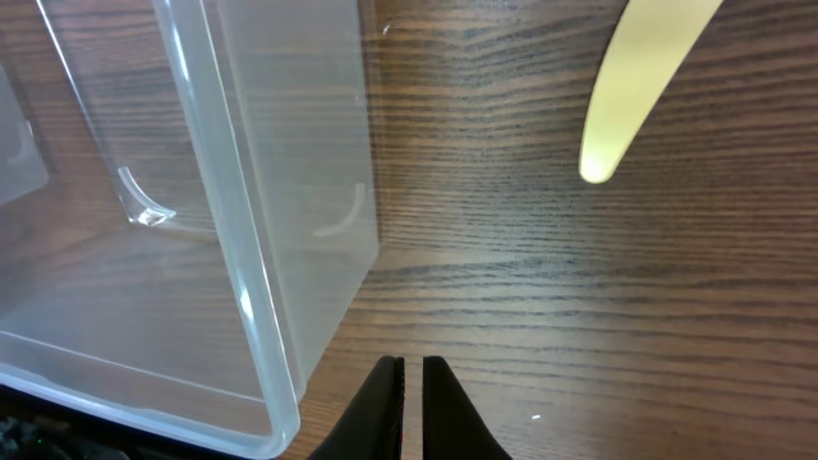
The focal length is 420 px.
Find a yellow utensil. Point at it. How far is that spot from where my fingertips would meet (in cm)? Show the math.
Where the fingertips would meet: at (404, 380), depth ≈ 9.5 cm
Yellow utensil: at (660, 27), depth ≈ 12.6 cm
Ahead = object depth - fingertip depth = 12.6 - 9.5 = 3.1 cm
Right of the fingertips ≈ 7.8 cm
Down from the fingertips ≈ -9.6 cm
Distance = sqrt(ahead^2 + right^2 + down^2) = sqrt(3.1^2 + 7.8^2 + (-9.6)^2) = 12.8 cm
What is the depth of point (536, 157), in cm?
15.6
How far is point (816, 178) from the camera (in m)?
0.131
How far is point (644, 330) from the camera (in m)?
0.174
